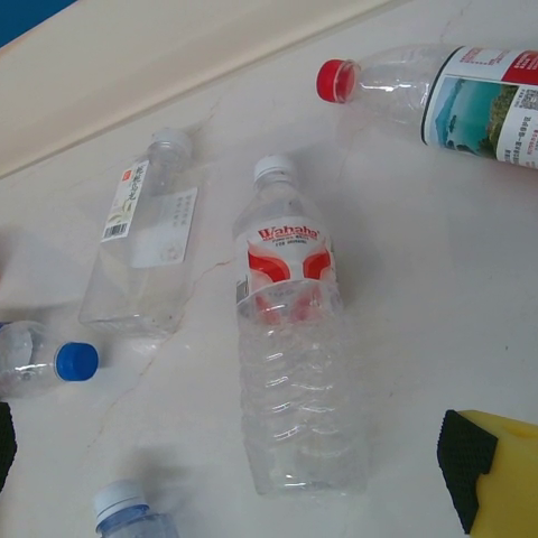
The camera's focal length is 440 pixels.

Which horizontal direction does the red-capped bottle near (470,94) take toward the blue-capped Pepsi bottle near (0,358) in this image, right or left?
left
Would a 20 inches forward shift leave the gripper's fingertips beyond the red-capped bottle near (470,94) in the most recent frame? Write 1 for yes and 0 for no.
1
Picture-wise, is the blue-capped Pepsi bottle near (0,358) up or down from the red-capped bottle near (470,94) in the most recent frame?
down
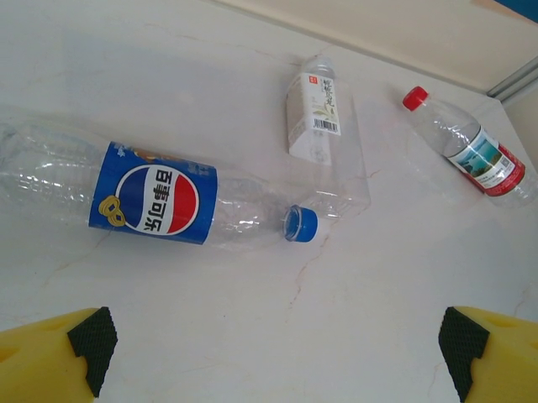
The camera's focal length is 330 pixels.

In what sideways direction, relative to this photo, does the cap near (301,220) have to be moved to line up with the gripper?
left
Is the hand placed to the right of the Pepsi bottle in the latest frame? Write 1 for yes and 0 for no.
1
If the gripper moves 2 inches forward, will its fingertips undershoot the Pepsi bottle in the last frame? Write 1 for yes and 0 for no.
1
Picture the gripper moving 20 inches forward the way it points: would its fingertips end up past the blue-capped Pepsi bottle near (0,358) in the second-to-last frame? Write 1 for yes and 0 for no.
1
